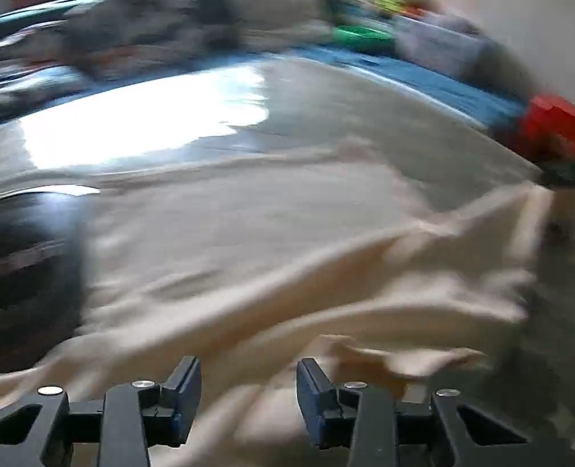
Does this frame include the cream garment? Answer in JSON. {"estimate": true}
